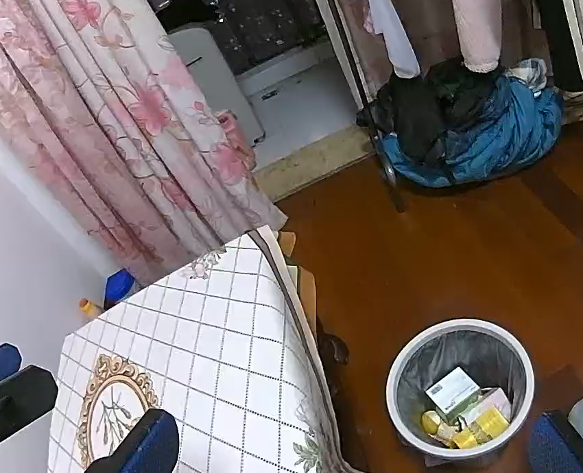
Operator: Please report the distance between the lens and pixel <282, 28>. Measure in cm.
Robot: roughly 260.0 cm
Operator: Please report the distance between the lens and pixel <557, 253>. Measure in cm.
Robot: roughly 97.2 cm
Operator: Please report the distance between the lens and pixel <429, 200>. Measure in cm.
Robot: roughly 131.5 cm
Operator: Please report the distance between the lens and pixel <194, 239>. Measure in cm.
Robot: roughly 147.3 cm
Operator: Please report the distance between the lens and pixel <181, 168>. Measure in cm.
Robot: roughly 132.8 cm
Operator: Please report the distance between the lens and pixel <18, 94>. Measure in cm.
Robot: roughly 98.0 cm
